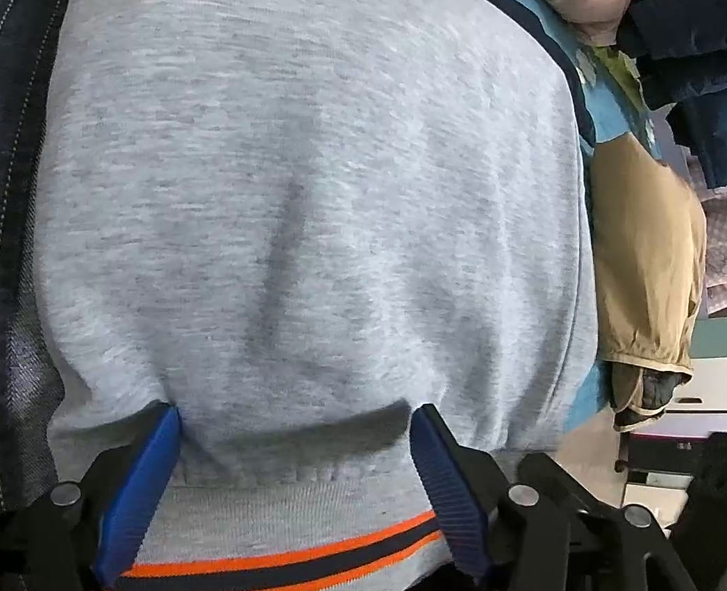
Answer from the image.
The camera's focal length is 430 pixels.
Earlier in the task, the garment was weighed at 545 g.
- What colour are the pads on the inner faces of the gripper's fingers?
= Blue
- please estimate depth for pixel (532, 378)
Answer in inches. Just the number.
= 7.1
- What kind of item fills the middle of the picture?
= It is a piece of soft fabric clothing that looks like a sweatshirt.
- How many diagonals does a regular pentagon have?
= A regular pentagon has five diagonals.
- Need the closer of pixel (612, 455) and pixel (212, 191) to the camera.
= pixel (212, 191)
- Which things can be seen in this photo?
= Gripper fingers, a grey garment, dark denim, tan fabric, other folded clothes
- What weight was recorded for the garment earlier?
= 545 g
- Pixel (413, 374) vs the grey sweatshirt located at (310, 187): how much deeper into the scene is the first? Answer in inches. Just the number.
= 1.2
